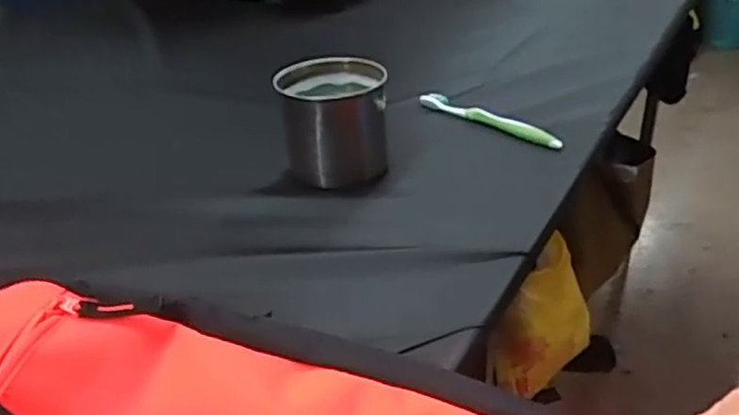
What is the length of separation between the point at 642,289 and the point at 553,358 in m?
0.834

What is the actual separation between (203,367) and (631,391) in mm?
1174

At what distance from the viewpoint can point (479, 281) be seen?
0.476 m

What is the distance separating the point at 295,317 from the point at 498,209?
0.743ft

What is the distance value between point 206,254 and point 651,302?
49.96 inches

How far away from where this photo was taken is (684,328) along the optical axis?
1434mm

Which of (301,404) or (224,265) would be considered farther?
(224,265)

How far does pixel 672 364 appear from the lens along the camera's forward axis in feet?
4.453

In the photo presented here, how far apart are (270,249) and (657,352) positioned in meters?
1.151

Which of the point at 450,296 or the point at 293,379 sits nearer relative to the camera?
the point at 293,379

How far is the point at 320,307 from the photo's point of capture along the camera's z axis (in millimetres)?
448

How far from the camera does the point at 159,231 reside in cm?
53.9

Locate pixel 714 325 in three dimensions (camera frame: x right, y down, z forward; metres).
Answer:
(0.773, 0.265, 1.436)

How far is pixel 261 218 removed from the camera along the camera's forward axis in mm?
556

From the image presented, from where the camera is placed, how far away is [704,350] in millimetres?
1385

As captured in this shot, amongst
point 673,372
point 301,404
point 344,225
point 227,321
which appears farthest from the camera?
point 673,372

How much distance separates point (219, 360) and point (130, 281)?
0.520 ft

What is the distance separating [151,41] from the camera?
98.8 cm

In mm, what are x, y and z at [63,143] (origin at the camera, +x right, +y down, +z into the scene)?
(-389, -81, 817)

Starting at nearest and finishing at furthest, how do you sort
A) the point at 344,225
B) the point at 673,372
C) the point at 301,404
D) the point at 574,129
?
the point at 301,404 < the point at 344,225 < the point at 574,129 < the point at 673,372

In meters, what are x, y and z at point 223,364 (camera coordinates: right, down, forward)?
(-0.082, 0.088, 0.361)

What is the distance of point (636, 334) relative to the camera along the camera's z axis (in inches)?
56.20

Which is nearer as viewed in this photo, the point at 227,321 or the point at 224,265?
the point at 227,321
